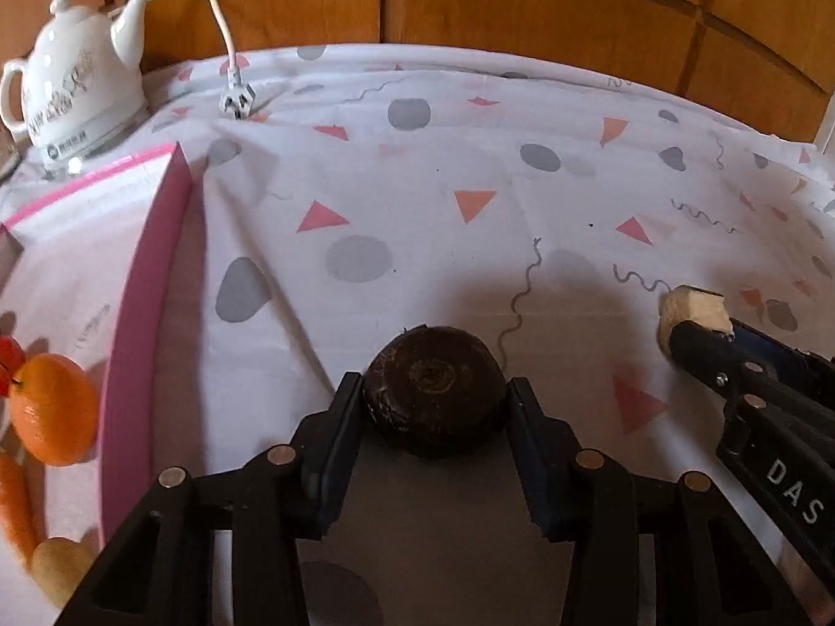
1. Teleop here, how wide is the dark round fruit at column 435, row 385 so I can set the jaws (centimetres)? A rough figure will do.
4
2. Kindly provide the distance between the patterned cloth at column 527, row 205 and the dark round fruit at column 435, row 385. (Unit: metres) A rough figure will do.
0.14
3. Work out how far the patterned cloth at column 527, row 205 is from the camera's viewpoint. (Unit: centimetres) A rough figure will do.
21
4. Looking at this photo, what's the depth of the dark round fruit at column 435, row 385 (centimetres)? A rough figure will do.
11
